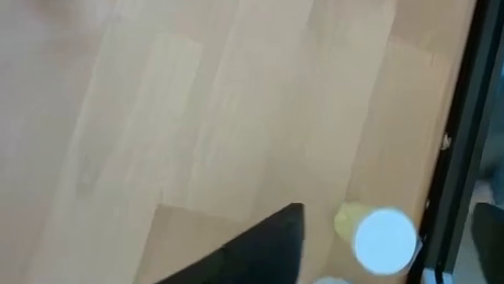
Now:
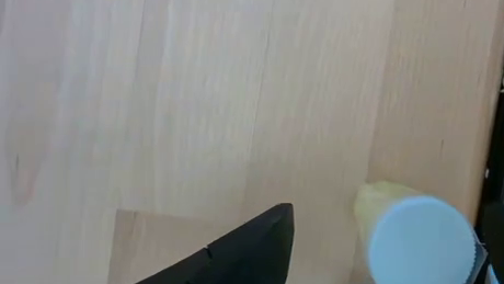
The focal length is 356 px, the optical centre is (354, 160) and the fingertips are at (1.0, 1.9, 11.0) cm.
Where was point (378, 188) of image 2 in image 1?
[354, 205]
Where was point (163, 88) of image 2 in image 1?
[207, 117]
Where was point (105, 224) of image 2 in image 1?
[146, 214]
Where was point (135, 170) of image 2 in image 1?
[176, 175]
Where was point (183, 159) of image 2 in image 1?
[214, 170]
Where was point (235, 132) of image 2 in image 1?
[254, 154]
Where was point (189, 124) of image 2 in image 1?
[221, 145]
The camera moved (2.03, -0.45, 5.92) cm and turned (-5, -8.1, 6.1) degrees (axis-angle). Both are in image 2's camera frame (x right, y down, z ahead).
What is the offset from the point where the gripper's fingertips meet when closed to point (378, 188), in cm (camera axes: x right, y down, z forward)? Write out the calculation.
In image 1: (354, 205)
Lens distortion: small
With the camera's turn undone = (354, 205) rotated by (5, 8.1, -6.1) degrees = (408, 171)
Shift in x = 408 - 378 = 30 px
Pixels from centre = 408 - 354 = 54 px
Depth = (focal length * move right - pixels from centre * move ahead) / shift = (356 * 2.03 - 54 * 5.92) / 30 = (722.68 - 319.68) / 30 = 403 / 30 = 13.4 cm
Right of the camera = (x - centre x) * depth / focal length = (378 - 354) * 13.4 / 356 = 0.9 cm
Down from the camera = (y - centre y) * depth / focal length = (188 - 160) * 13.4 / 356 = 1.1 cm
Offset = (right, down, depth) - fingertips = (0.9, 1.1, 13.4) - (1.0, 1.9, 11.0) = (-0.1, -0.8, 2.4) cm
Would closing now pinch that exact spot? no
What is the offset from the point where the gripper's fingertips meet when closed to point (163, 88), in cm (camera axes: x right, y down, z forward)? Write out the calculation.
In image 1: (207, 117)
Lens distortion: small
With the camera's turn undone = (207, 117) rotated by (5, 8.1, -6.1) degrees = (256, 101)
Shift in x = 256 - 163 = 93 px
Pixels from centre = 256 - 354 = -98 px
Depth = (focal length * move right - pixels from centre * move ahead) / shift = (356 * 2.03 - (-98) * 5.92) / 93 = (722.68 - (-580.16)) / 93 = 1302.84 / 93 = 14.0 cm
Right of the camera = (x - centre x) * depth / focal length = (163 - 354) * 14.0 / 356 = -7.5 cm
Down from the camera = (y - centre y) * depth / focal length = (88 - 160) * 14.0 / 356 = -2.8 cm
Offset = (right, down, depth) - fingertips = (-7.5, -2.8, 14.0) - (1.0, 1.9, 11.0) = (-8.5, -4.7, 3.0) cm
Would closing now pinch that exact spot? no
